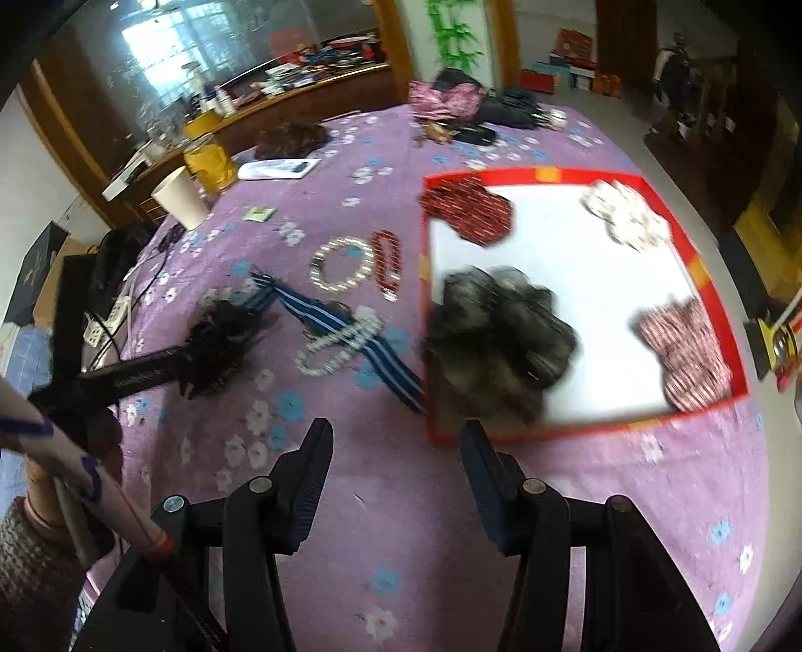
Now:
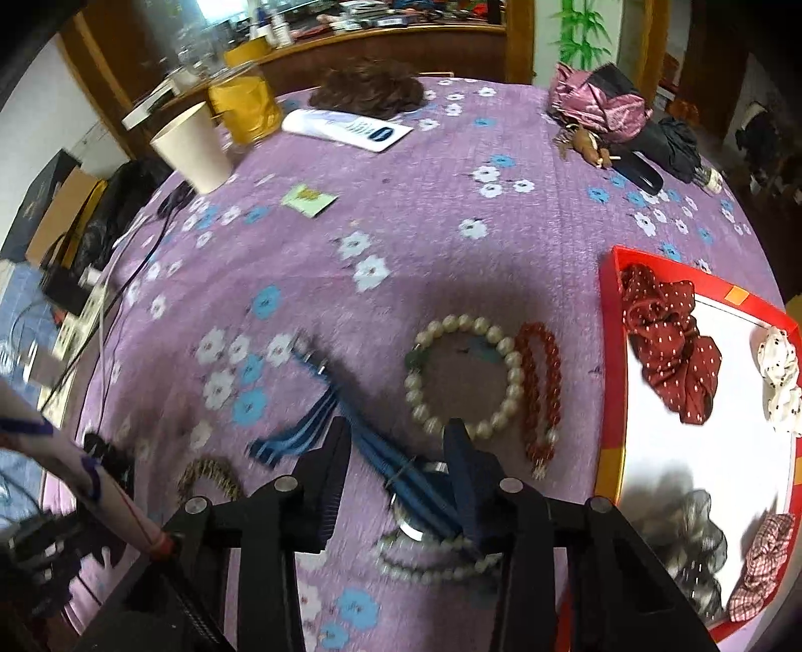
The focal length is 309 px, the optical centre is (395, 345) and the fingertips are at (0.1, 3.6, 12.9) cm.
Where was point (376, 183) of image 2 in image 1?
[298, 195]
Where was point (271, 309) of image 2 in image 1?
[243, 270]
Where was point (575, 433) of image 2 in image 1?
[412, 273]
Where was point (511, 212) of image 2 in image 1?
[374, 187]
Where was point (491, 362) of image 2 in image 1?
[359, 255]
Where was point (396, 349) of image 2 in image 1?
[308, 263]
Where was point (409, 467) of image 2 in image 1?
[312, 305]
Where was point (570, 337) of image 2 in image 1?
[408, 233]
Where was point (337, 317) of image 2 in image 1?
[278, 261]
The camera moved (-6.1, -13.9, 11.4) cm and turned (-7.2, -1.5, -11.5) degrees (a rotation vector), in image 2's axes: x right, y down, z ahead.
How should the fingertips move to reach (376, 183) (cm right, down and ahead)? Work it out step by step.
In image 1: (298, 195)
Lens distortion: too large to triangulate
Depth by eye ≈ 23.8 cm
Right of the camera ≈ -1.7 cm
Down from the camera ≈ -13.9 cm
From the fingertips = (right, down, depth) - fingertips = (-1.7, -13.9, 23.8) - (0.1, 3.6, 12.9) = (-1.8, -17.5, 10.9) cm
Would closing now pinch that exact spot? no
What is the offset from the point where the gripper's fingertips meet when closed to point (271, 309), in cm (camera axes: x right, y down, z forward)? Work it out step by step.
In image 1: (243, 270)
Lens distortion: too large to triangulate
Depth by eye ≈ 20.1 cm
Right of the camera ≈ -8.6 cm
Down from the camera ≈ -2.5 cm
From the fingertips = (right, down, depth) - fingertips = (-8.6, -2.5, 20.1) - (0.1, 3.6, 12.9) = (-8.7, -6.1, 7.2) cm
Would closing now pinch that exact spot? no
